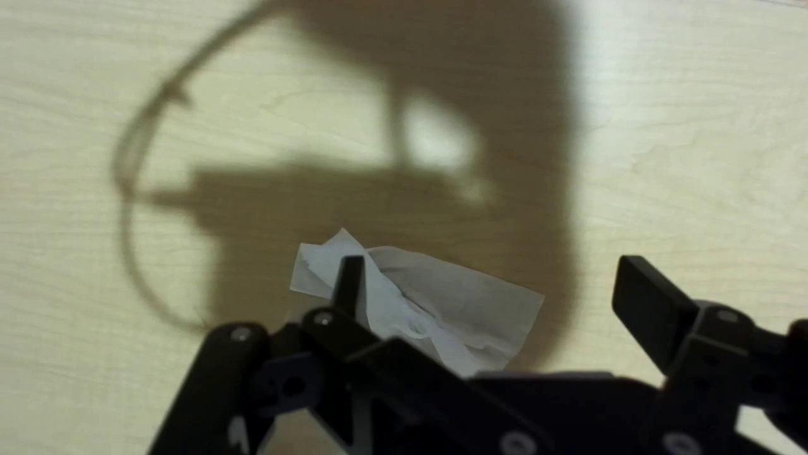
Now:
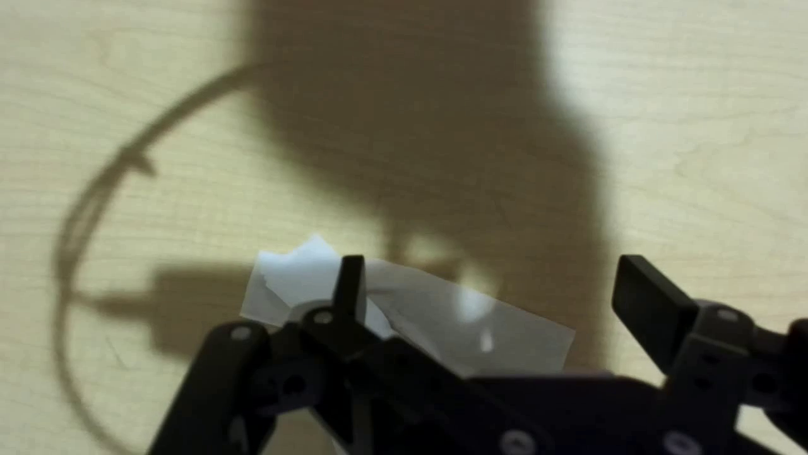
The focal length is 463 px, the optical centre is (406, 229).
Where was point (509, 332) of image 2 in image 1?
[494, 297]
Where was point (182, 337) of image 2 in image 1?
[248, 305]
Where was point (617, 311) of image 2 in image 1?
on the gripper
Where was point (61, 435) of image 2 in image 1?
[168, 373]
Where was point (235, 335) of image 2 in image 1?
on the gripper
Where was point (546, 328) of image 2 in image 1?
[523, 294]
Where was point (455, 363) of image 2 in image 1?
[452, 320]
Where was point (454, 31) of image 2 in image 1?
[449, 58]
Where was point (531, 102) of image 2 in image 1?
[513, 116]
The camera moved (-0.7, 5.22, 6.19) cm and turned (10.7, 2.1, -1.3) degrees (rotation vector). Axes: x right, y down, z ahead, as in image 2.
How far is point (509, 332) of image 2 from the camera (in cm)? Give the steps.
Same point in image 1: (494, 297)
Lens distortion: small
Corrected for the turn = (494, 297) rotated by (-10.7, -2.1, 1.3) degrees = (478, 390)
Shift in y = 390 - 332 = 58 px
Pixels from centre = 390 - 229 = 161 px
Depth = (focal length * move down - pixels from centre * move ahead) / shift = (463 * 5.22 - 161 * 6.19) / 58 = (2416.86 - 996.59) / 58 = 1420.27 / 58 = 24.5 cm
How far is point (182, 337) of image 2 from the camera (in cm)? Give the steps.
Same point in image 1: (248, 305)
Lens distortion: small
Corrected for the turn = (248, 305) rotated by (-10.7, -2.1, 1.3) degrees = (217, 395)
Shift in y = 395 - 337 = 58 px
Pixels from centre = 395 - 229 = 166 px
Depth = (focal length * move down - pixels from centre * move ahead) / shift = (463 * 5.22 - 166 * 6.19) / 58 = (2416.86 - 1027.54) / 58 = 1389.32 / 58 = 24.0 cm
